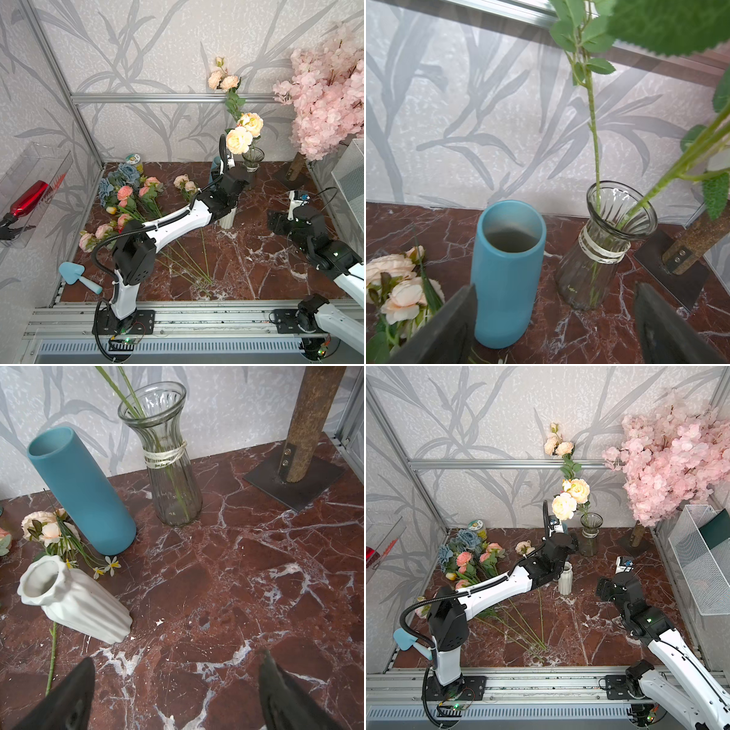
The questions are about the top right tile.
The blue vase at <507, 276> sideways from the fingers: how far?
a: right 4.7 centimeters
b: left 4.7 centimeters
b
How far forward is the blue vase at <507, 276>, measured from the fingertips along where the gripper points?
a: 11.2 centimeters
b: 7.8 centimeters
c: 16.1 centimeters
b
